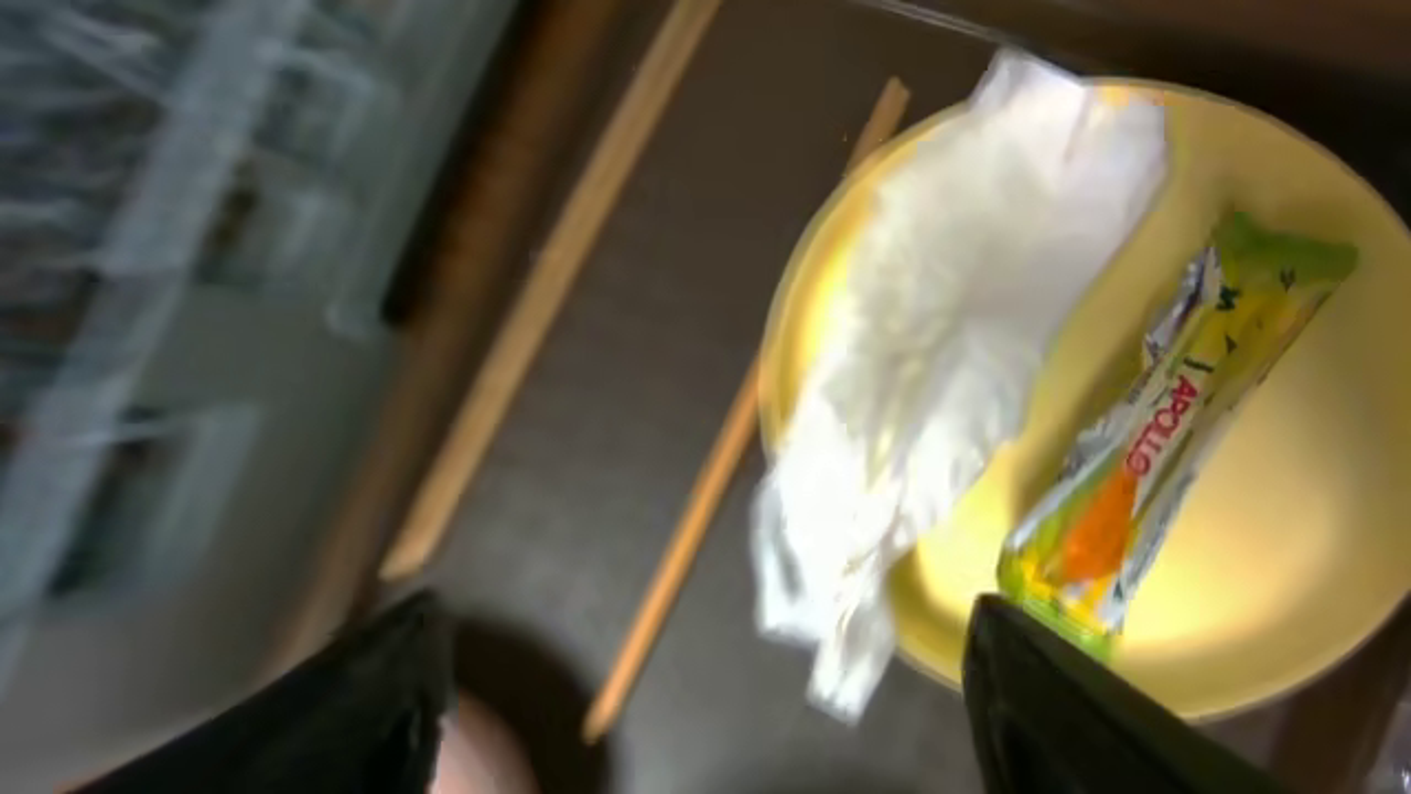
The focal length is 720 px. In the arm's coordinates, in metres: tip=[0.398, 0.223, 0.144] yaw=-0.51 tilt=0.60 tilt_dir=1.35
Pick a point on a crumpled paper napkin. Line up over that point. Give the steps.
Crumpled paper napkin: at (949, 378)
Spot straight below the gripper: (777, 571)
Error right in the image ≈ 0.051 m
Error up in the image ≈ 0.056 m
Image right, in the arm's axes = (cos(yaw), sin(yaw)) = (cos(-0.51), sin(-0.51)) = (0.873, -0.488)
Image up, in the arm's axes = (-sin(yaw), cos(yaw)) = (0.488, 0.873)
Move = error right × image right + error up × image up = 0.051 × (0.873, -0.488) + 0.056 × (0.488, 0.873) = (0.072, 0.024) m
Target = tip + move = (0.398, 0.223) + (0.072, 0.024) = (0.470, 0.247) m
Distance to move = √(0.072² + 0.024²) = 0.076 m
Lined up already (within 0.02 m)? 0.076 ≥ 0.02, so no
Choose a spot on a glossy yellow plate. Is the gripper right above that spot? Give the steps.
Glossy yellow plate: at (1323, 530)
Spot straight below the gripper: (777, 571)
Error right in the image ≈ 0.150 m
Error up in the image ≈ 0.013 m
Image right, in the arm's axes = (cos(yaw), sin(yaw)) = (cos(-0.51), sin(-0.51)) = (0.873, -0.488)
Image up, in the arm's axes = (-sin(yaw), cos(yaw)) = (0.488, 0.873)
Move = error right × image right + error up × image up = 0.150 × (0.873, -0.488) + 0.013 × (0.488, 0.873) = (0.137, -0.062) m
Target = tip + move = (0.398, 0.223) + (0.137, -0.062) = (0.535, 0.161) m
Distance to move = √(0.137² + (-0.062)²) = 0.150 m
Lined up (within 0.02 m)? 0.150 ≥ 0.02, so no
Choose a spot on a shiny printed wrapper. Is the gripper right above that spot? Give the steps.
Shiny printed wrapper: at (1136, 451)
Spot straight below the gripper: (777, 571)
Error right in the image ≈ 0.101 m
Error up in the image ≈ 0.035 m
Image right, in the arm's axes = (cos(yaw), sin(yaw)) = (cos(-0.51), sin(-0.51)) = (0.873, -0.488)
Image up, in the arm's axes = (-sin(yaw), cos(yaw)) = (0.488, 0.873)
Move = error right × image right + error up × image up = 0.101 × (0.873, -0.488) + 0.035 × (0.488, 0.873) = (0.105, -0.019) m
Target = tip + move = (0.398, 0.223) + (0.105, -0.019) = (0.503, 0.204) m
Distance to move = √(0.105² + (-0.019)²) = 0.107 m
Lined up (within 0.02 m)? 0.107 ≥ 0.02, so no
